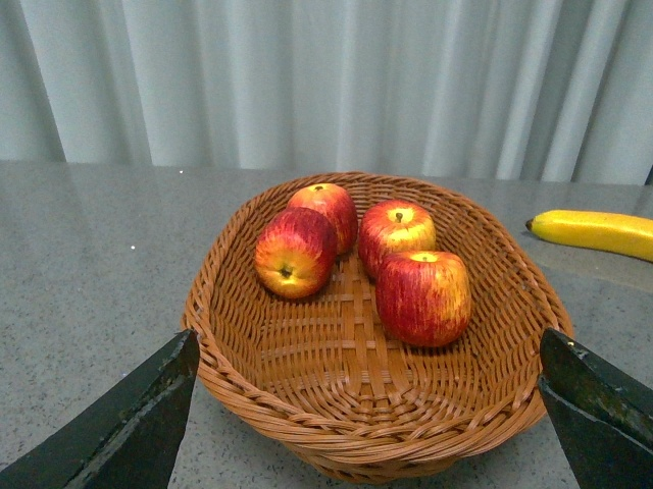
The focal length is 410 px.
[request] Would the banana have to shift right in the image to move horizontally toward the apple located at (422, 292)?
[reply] no
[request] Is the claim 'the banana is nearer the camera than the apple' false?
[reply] yes
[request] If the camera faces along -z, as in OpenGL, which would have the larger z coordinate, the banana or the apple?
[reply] the apple
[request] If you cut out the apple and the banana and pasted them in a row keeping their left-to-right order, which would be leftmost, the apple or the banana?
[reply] the apple
